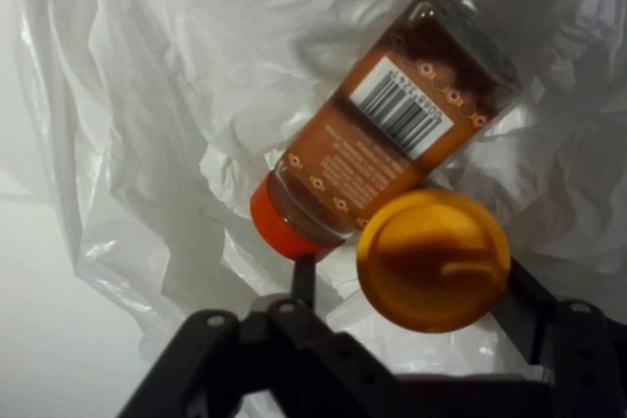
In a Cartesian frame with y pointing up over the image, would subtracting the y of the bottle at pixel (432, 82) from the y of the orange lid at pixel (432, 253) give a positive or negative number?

negative

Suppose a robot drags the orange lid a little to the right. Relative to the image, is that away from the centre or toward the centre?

away from the centre

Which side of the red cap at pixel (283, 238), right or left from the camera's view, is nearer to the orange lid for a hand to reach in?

right

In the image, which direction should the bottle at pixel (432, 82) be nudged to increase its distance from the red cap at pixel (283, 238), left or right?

right

